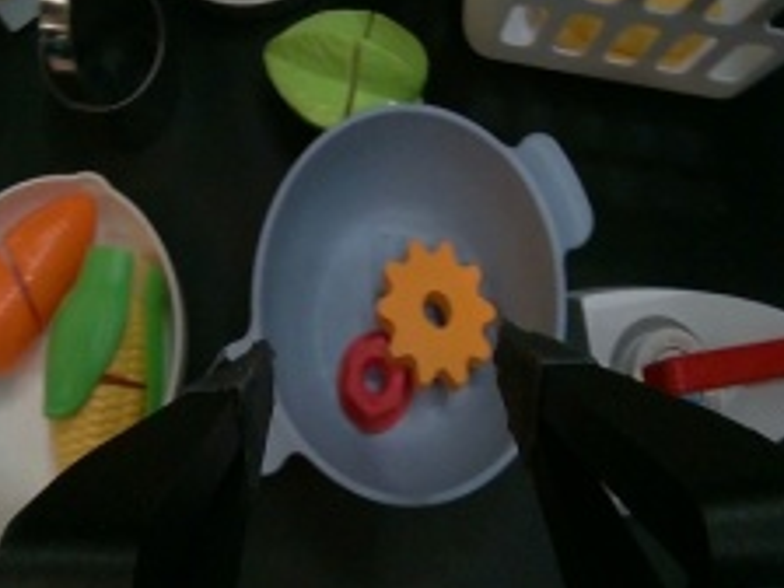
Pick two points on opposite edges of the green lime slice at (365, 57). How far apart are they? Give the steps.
Physical span ≈ 6.4 cm
Edge pixels: (273, 85), (418, 42)
Apparent span = √((418 - 273)² + (85 - 42)²) = 151 px
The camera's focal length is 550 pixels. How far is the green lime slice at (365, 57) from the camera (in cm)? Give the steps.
Distance from the camera = focal length · physical span / apparent span = 550 · 6.4 / 151 = 23.3 cm
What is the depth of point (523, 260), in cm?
21.4
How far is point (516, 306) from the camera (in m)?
0.222
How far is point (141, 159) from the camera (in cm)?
27.9
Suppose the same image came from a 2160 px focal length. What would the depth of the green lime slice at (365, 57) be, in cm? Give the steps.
Distance from the camera = focal length · physical span / apparent span = 2160 · 6.4 / 151 = 91.5 cm
